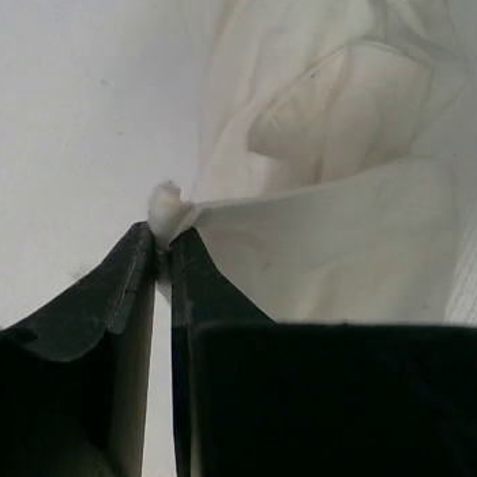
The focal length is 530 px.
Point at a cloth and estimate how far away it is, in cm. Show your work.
Position in the image: (314, 2)
Endpoints: (203, 83), (463, 71)
Span in the image = sqrt((463 - 203)^2 + (83 - 71)^2) = 260 px
Actual span ≈ 15.7 cm
Distance from the camera = focal length * actual span / span in the image = 530 * 15.7 / 260 = 32.0 cm
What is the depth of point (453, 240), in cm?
30.8
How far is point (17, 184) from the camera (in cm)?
39.7
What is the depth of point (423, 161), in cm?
30.8
